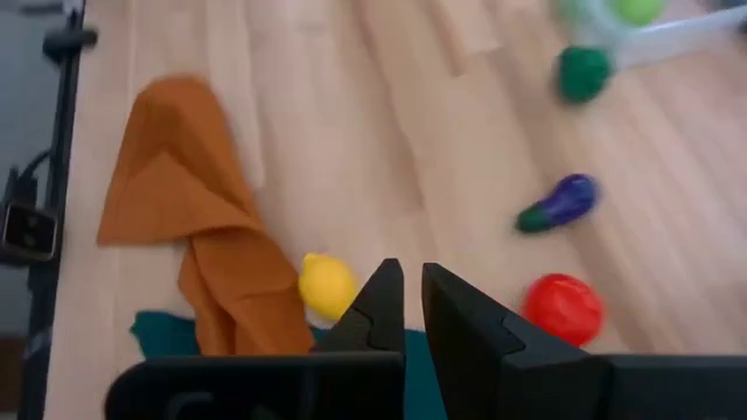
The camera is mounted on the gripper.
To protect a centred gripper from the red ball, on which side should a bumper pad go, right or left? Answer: Right
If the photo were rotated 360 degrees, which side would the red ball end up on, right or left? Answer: Right
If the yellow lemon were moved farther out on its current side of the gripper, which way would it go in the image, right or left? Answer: Left
